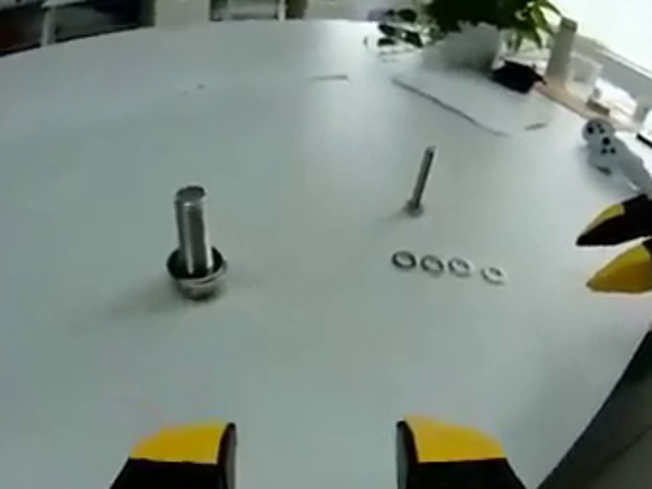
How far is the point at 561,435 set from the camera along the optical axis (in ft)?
0.642

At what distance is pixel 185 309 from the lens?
239 millimetres

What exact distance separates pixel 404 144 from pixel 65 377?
0.417 metres

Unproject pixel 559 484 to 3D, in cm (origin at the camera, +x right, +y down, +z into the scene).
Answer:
(13.2, 13.3, 17.3)

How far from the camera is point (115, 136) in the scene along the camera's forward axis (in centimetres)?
40.3

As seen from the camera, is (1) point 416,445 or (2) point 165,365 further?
(2) point 165,365

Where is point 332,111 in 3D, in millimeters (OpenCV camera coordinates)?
(10, -174, 520)

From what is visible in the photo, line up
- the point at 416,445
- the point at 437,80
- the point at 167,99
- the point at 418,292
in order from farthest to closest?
the point at 437,80 → the point at 167,99 → the point at 418,292 → the point at 416,445

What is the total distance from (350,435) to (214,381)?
7.6cm

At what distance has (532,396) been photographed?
8.57 inches

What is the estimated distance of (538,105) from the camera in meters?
0.755

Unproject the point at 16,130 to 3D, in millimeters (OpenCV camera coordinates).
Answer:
(-390, -144, 397)

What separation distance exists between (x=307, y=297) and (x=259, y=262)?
4.5 centimetres

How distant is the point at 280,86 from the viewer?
0.582 meters

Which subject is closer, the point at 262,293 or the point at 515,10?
the point at 262,293

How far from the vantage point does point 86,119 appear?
433 millimetres

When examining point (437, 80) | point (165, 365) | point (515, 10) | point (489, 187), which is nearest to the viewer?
point (165, 365)

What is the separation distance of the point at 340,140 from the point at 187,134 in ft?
0.560

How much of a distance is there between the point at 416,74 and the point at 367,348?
26.15 inches

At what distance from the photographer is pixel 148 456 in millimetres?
78

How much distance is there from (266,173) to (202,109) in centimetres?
17.8

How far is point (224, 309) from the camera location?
0.797ft
